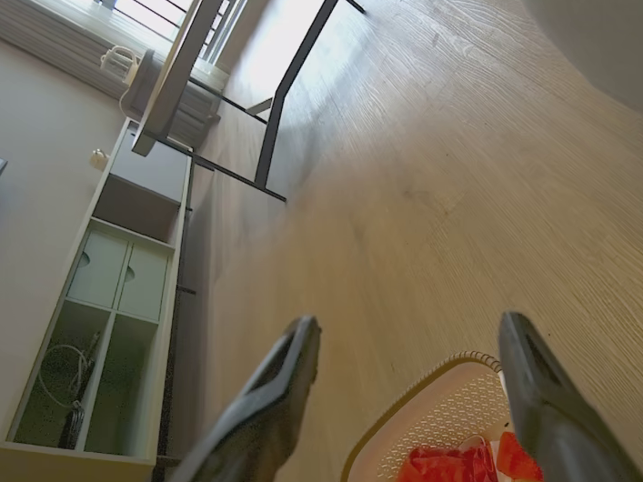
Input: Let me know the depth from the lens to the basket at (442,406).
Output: 0.50 m
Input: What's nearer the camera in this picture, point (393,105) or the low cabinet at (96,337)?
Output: point (393,105)
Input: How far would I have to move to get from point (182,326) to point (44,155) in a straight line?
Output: 1.35 m
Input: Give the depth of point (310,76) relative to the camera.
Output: 1.89 m
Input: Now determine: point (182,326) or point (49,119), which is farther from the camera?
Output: point (49,119)
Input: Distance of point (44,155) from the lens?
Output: 2.77 m
